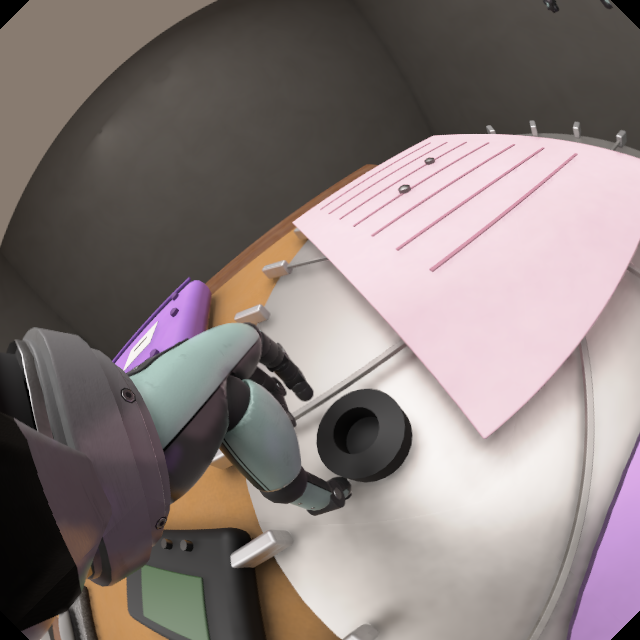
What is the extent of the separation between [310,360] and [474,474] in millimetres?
201

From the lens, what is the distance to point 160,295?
8.303ft

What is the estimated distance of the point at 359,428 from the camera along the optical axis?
0.194 m

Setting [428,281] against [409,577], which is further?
[428,281]

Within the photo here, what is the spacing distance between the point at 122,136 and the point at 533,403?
9.980 ft

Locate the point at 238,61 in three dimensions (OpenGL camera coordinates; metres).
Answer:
(-0.758, 2.403, -1.477)

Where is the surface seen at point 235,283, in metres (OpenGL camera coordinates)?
(-0.204, 0.088, -0.602)

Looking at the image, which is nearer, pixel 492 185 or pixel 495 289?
pixel 495 289

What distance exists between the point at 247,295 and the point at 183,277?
2439 millimetres

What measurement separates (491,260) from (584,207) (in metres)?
0.132

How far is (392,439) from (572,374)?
14.5cm

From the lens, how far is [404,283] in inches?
8.64

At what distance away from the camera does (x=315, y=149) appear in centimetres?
220.6

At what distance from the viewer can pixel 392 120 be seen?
2183 millimetres

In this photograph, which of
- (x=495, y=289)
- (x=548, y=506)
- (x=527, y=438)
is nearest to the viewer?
(x=548, y=506)

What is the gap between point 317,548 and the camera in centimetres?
14.5

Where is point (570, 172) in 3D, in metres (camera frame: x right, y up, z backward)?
(0.300, 0.177, -0.170)

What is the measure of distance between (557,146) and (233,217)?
258.8 centimetres

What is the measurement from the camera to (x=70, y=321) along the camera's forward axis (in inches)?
87.77

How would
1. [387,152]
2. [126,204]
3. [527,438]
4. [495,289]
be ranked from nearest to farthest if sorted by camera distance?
[527,438] → [495,289] → [126,204] → [387,152]

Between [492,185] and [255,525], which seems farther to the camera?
[492,185]

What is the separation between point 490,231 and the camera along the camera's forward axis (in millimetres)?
197

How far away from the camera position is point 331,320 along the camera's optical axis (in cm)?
31.1
